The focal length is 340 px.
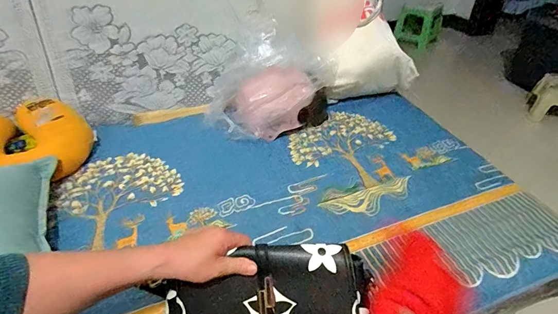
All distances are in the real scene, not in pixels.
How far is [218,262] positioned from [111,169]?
0.511 m

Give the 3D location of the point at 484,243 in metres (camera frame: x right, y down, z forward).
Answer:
(0.403, 0.169, 0.657)

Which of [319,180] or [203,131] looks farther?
[203,131]

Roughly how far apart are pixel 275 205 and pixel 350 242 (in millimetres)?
177

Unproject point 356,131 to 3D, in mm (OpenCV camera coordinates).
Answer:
(219, -74, 950)

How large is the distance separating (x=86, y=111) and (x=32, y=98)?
0.420 feet

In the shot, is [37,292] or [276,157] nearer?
[37,292]

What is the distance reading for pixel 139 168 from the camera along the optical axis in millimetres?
815

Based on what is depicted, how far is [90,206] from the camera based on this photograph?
28.02 inches

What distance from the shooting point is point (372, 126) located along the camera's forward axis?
38.16 inches

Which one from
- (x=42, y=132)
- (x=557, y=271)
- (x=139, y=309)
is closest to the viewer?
(x=139, y=309)

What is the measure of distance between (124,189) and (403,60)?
83.2 centimetres

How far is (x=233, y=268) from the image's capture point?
1.462 ft

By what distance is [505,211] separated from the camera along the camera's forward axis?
2.390 feet

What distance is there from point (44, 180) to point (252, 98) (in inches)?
19.03

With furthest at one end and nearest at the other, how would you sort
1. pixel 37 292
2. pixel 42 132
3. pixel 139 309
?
pixel 42 132, pixel 139 309, pixel 37 292

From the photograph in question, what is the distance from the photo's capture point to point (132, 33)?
898 mm

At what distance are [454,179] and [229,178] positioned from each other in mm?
536

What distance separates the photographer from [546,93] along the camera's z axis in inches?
70.31

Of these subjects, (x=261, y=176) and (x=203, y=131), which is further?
(x=203, y=131)

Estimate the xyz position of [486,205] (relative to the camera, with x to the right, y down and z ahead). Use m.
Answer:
(0.459, 0.108, 0.744)

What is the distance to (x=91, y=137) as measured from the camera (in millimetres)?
816

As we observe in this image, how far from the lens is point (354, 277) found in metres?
0.461
